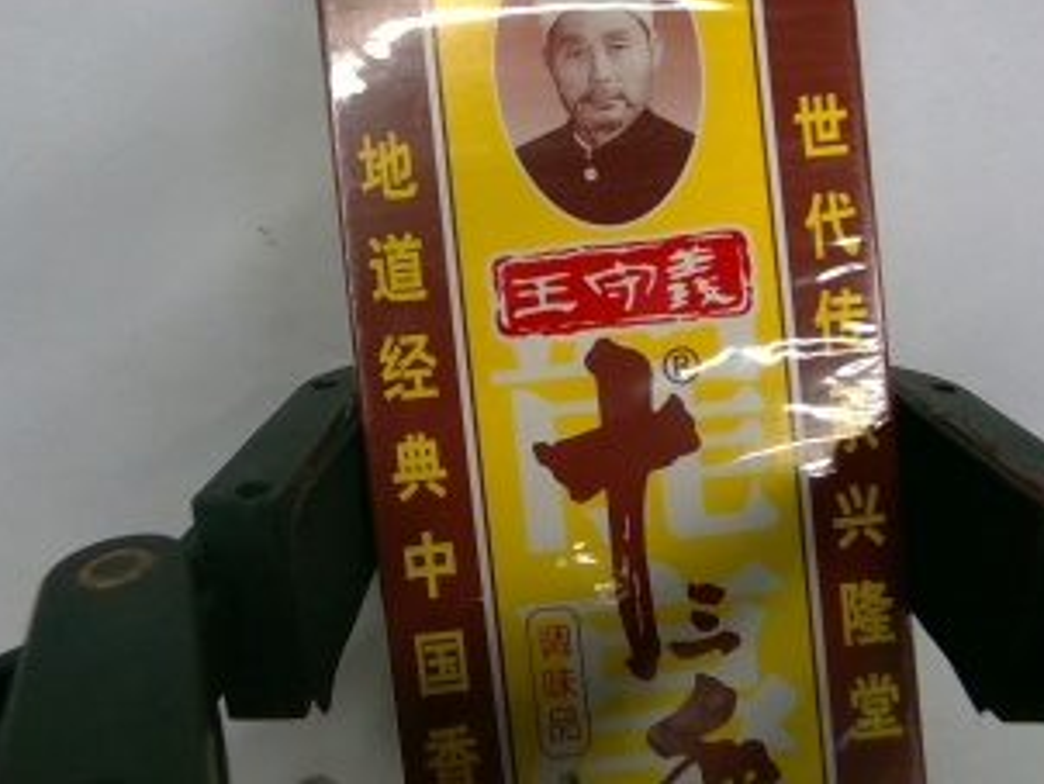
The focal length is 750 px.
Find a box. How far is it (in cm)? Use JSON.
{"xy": [599, 143], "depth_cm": 7.5}
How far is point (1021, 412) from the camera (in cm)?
11.2
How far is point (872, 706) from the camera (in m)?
0.077
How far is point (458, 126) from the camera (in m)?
0.075
